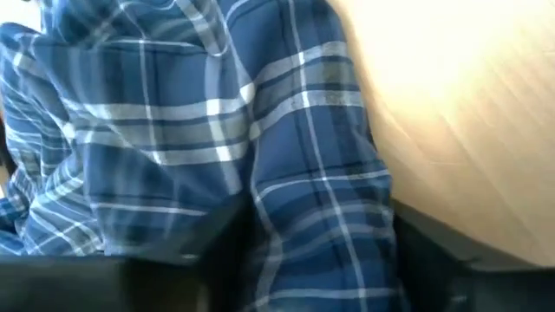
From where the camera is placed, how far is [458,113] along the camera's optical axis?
8.3cm

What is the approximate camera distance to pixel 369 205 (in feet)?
0.267

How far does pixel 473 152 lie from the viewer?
8.3 cm

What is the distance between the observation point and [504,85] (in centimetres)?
7.6

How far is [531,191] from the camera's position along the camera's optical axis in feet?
0.251

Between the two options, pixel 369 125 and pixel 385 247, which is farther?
pixel 369 125

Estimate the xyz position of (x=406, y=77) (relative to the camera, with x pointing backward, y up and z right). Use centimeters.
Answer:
(-9.0, 2.6, 4.1)

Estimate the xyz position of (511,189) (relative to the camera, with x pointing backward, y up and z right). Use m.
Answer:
(-0.079, -0.009, 0.066)

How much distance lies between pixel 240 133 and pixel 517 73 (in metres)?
0.082

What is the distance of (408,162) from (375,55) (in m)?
0.038

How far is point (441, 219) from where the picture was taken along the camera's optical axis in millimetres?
92

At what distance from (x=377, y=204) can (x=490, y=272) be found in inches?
1.32

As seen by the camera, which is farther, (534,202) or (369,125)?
(369,125)

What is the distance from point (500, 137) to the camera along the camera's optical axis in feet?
0.257

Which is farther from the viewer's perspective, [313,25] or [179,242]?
[313,25]

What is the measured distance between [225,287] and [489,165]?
0.082m

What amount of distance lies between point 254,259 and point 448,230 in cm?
5.5

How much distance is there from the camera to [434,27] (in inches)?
3.25

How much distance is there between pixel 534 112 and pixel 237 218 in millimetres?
85

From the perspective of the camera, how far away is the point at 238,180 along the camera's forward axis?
101mm

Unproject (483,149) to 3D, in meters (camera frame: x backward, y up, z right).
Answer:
(-0.081, 0.003, 0.059)
